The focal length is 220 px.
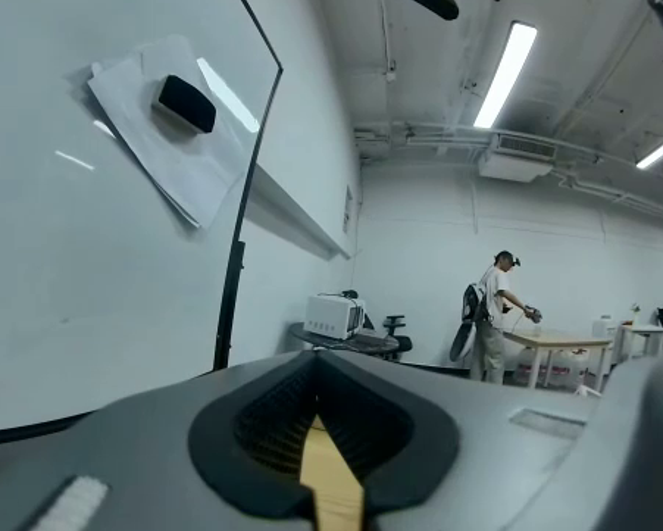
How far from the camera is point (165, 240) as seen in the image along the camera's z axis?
31.0cm

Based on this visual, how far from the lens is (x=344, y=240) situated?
2644 millimetres

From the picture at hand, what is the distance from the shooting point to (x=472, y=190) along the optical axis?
300.4cm

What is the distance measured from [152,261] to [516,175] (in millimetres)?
4092

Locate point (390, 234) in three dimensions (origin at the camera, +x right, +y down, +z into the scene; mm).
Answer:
(864, -447, 3176)

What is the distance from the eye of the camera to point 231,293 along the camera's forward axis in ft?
1.622

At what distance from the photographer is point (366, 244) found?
10.586 ft

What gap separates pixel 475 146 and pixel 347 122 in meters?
1.884

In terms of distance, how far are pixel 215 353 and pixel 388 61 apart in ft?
7.731

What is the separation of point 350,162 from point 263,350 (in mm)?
2291

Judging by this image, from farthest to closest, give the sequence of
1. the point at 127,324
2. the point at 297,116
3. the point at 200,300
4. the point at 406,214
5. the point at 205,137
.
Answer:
the point at 406,214 > the point at 297,116 > the point at 200,300 > the point at 205,137 > the point at 127,324

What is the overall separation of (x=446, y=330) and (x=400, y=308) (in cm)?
71.8

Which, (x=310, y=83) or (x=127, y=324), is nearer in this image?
(x=127, y=324)

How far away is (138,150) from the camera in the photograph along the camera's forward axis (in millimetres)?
228

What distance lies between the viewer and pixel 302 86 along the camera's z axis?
1044mm

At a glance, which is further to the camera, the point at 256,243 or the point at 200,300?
the point at 256,243

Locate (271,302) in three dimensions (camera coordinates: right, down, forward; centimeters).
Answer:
(-37.3, 23.2, 134.4)

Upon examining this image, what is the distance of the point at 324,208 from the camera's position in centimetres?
169.4

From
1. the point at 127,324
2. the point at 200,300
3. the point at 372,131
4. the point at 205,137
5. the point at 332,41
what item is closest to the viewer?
the point at 127,324

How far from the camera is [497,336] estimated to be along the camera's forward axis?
6.765ft

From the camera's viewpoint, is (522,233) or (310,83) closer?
(310,83)

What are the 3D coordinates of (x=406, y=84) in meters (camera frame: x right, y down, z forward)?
(0.868, -2.011, 1.974)

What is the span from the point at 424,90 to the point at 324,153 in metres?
1.670
